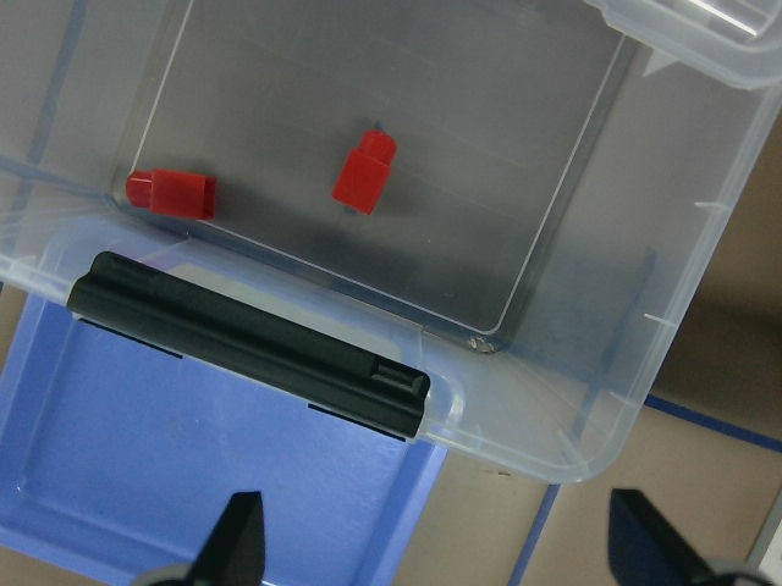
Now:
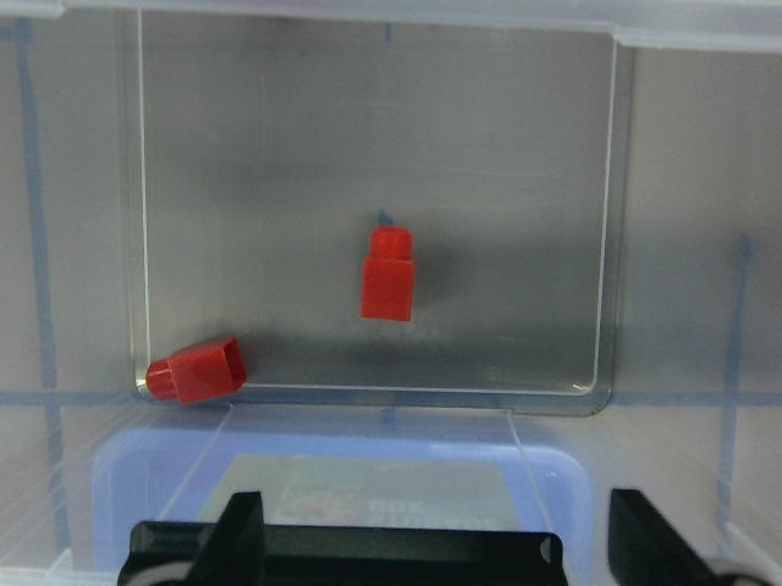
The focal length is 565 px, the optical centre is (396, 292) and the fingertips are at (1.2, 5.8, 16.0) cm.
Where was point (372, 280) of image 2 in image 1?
[352, 167]
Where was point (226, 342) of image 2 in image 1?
[208, 177]
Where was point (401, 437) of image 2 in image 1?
[326, 308]
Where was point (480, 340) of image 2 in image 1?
[419, 259]
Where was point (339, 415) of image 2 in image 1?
[279, 277]
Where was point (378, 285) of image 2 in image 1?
[355, 173]
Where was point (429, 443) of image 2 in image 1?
[348, 321]
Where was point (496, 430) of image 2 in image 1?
[406, 336]
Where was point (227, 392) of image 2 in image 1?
[195, 218]
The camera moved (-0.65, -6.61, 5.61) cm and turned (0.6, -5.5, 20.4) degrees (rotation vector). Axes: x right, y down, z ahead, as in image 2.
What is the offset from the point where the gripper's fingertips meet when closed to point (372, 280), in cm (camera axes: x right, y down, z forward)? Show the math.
Same point in image 1: (352, 167)
Lens distortion: small
Without the rotation = (352, 167) rotated by (-0.6, 5.5, -20.4) degrees = (366, 187)
Parallax in y = 187 - 280 = -93 px
Pixels from centre = 187 - 292 = -105 px
Depth = (focal length * move down - pixels from centre * move ahead) / parallax = (565 * (-6.61) - (-105) * 5.61) / (-93) = (-3734.65 - (-589.05)) / (-93) = -3145.6 / (-93) = 33.8 cm
Right of the camera = (x - centre x) * depth / focal length = (372 - 396) * 33.8 / 565 = -1.4 cm
Down from the camera = (y - centre y) * depth / focal length = (280 - 292) * 33.8 / 565 = -0.7 cm
Offset = (right, down, depth) - fingertips = (-1.4, -0.7, 33.8) - (1.2, 5.8, 16.0) = (-2.6, -6.5, 17.8) cm
Between the fingers? no
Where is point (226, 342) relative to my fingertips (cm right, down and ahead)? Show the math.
Same point in image 1: (208, 177)
Lens distortion: small
Without the rotation = (208, 177) rotated by (-0.6, 5.5, -20.4) degrees = (240, 247)
Parallax in y = 247 - 342 = -95 px
Pixels from centre = 247 - 292 = -45 px
Depth = (focal length * move down - pixels from centre * move ahead) / parallax = (565 * (-6.61) - (-45) * 5.61) / (-95) = (-3734.65 - (-252.45)) / (-95) = -3482.2 / (-95) = 36.7 cm
Right of the camera = (x - centre x) * depth / focal length = (226 - 396) * 36.7 / 565 = -11.0 cm
Down from the camera = (y - centre y) * depth / focal length = (342 - 292) * 36.7 / 565 = 3.2 cm
Offset = (right, down, depth) - fingertips = (-11.0, 3.2, 36.7) - (1.2, 5.8, 16.0) = (-12.2, -2.6, 20.7) cm
Between the fingers? no
